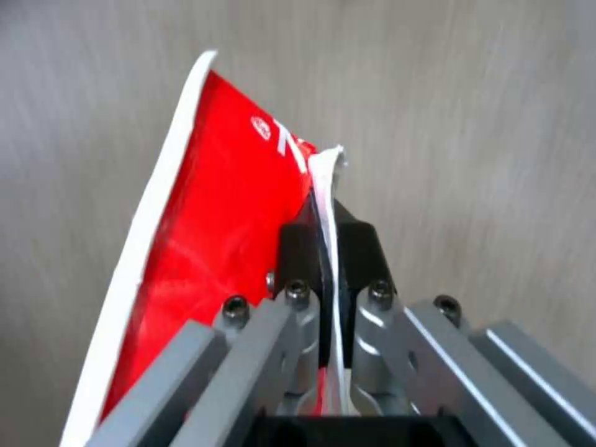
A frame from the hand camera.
Of the two, the spot at pixel x=452, y=403 and the spot at pixel x=356, y=264, the farther is the spot at pixel x=356, y=264.
The estimated depth of the spot at pixel x=384, y=326 from the camera is 88 millimetres.
Of the spot at pixel x=372, y=290 and the spot at pixel x=340, y=218, the lower depth value goes to the spot at pixel x=372, y=290.
In this image, the depth of the spot at pixel x=308, y=219 is roughly 127 millimetres.
The vector from the spot at pixel x=384, y=326 to the spot at pixel x=452, y=403 has a length of 26 millimetres.
The scene depth at the spot at pixel x=359, y=269 is 107 millimetres.
